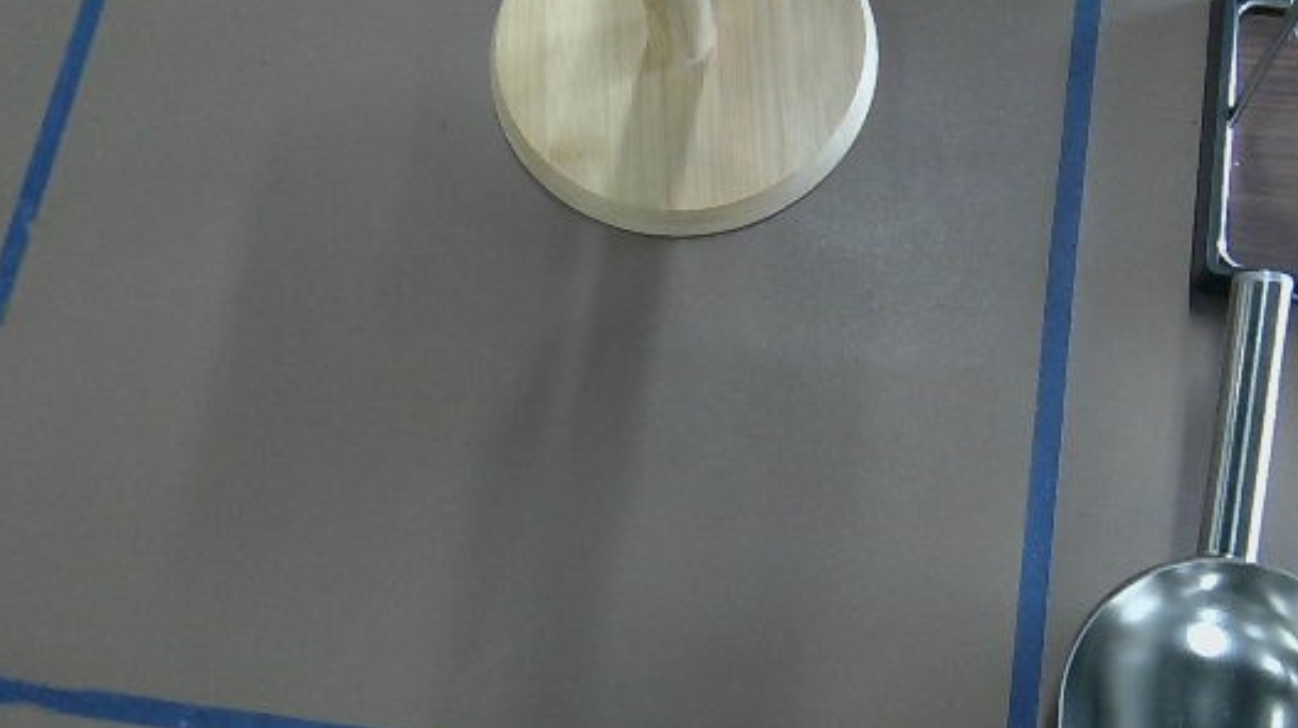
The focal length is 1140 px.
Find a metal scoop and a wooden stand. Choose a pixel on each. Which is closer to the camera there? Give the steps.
Metal scoop: pixel (1217, 689), depth ≈ 36.0 cm
Wooden stand: pixel (687, 35), depth ≈ 42.6 cm
Comparison: 36.0 < 42.6
Closer to the camera: metal scoop
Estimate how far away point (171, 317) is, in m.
0.433
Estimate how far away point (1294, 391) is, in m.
0.419
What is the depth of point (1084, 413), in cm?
41.8
